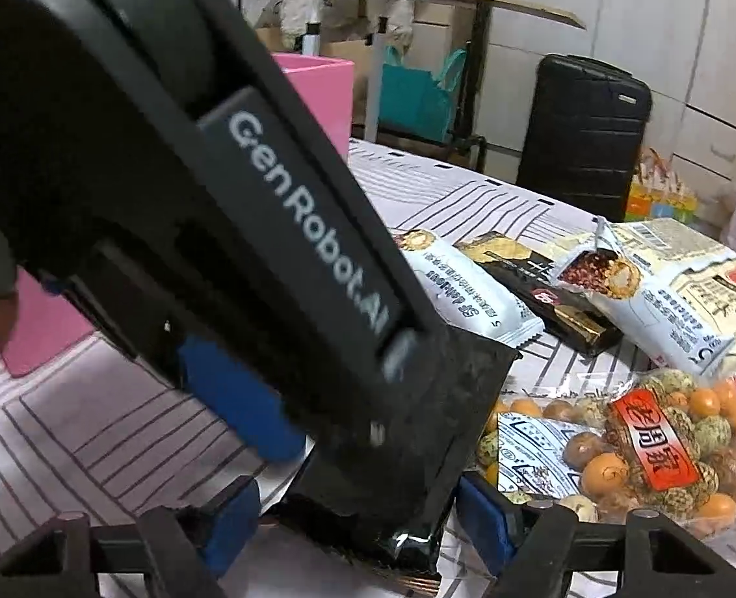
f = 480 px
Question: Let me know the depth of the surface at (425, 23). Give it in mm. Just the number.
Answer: 1631

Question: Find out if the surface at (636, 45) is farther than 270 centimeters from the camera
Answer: no

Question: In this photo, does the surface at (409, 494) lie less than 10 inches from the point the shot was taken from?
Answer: yes

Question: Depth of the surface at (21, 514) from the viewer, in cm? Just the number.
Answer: 14

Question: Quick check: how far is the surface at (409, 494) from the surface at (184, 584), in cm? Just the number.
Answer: 8

